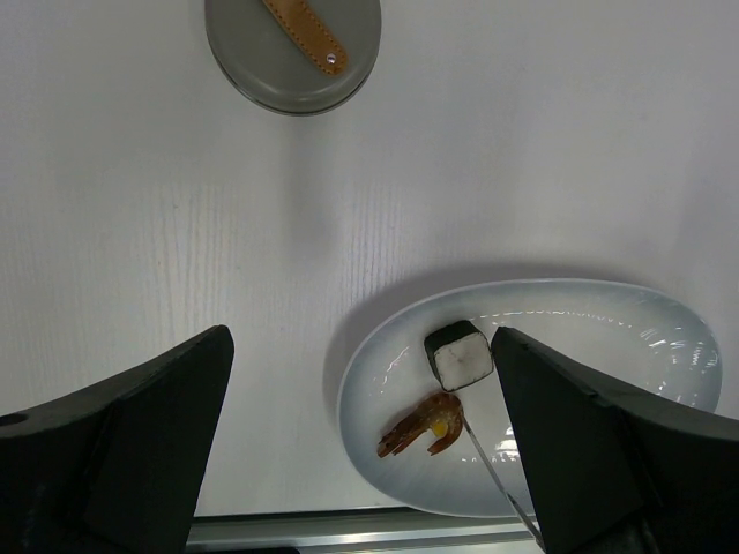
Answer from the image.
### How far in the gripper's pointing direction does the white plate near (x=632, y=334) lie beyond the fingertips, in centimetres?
12.6 cm

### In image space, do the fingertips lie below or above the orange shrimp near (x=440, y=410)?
Above

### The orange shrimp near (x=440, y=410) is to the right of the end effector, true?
Yes

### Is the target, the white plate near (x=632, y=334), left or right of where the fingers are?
Right

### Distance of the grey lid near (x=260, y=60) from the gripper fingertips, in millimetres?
202 mm

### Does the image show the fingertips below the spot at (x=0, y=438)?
No

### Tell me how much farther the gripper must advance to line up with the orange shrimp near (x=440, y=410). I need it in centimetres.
6.6 cm

